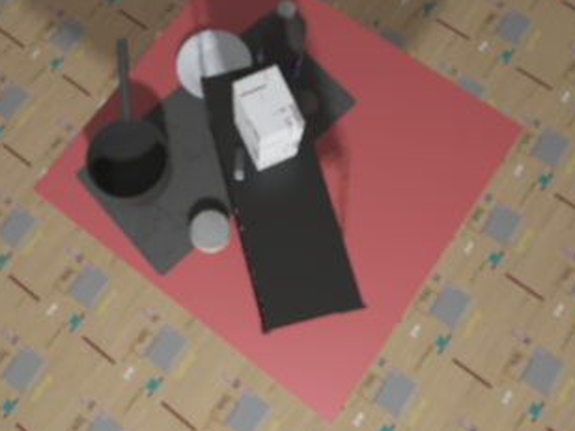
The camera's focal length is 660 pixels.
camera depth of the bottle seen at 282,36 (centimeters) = 119
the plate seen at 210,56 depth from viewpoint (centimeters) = 144
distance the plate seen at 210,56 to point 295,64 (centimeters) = 23
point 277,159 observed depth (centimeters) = 109
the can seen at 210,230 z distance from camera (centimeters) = 134
